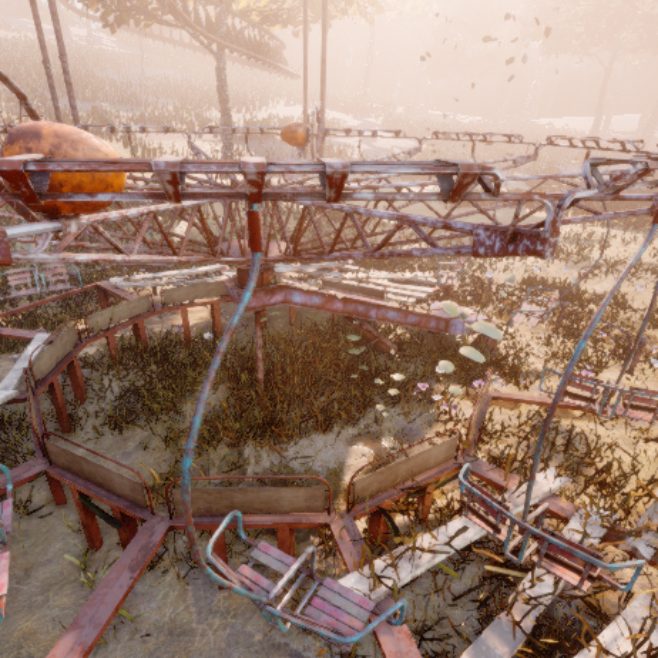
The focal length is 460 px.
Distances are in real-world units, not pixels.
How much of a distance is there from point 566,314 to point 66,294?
11.8 metres

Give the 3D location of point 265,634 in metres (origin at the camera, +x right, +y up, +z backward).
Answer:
(-0.60, -2.87, -3.98)

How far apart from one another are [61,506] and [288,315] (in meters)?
6.49

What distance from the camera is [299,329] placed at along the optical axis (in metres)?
10.4

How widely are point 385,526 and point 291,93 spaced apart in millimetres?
58547

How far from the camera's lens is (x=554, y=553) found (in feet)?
11.2

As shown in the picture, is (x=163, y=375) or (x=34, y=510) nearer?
(x=34, y=510)

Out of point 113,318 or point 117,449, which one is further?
point 113,318

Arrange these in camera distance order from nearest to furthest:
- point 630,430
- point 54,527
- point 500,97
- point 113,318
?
point 54,527 → point 630,430 → point 113,318 → point 500,97

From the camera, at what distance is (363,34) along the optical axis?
85578 millimetres

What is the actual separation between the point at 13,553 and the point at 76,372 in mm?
3127

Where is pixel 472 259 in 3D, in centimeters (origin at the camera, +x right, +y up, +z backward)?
(445, 207, -1470)

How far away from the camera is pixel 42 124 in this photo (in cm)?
234

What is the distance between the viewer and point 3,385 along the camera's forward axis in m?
6.50

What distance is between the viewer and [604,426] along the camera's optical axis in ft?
23.5

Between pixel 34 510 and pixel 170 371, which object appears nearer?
pixel 34 510

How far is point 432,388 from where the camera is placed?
26.2ft

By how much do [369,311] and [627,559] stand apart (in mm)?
4986

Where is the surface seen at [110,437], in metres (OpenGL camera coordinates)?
(-3.69, -1.86, -7.43)

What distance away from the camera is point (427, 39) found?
271 ft

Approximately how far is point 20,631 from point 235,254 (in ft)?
16.0

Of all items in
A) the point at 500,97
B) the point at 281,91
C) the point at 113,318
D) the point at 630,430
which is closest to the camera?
the point at 630,430

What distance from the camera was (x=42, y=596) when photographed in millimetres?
4748
